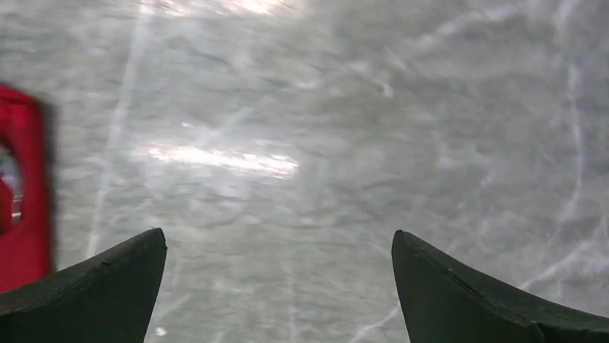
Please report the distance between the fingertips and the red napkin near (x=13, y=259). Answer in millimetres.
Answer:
284 mm
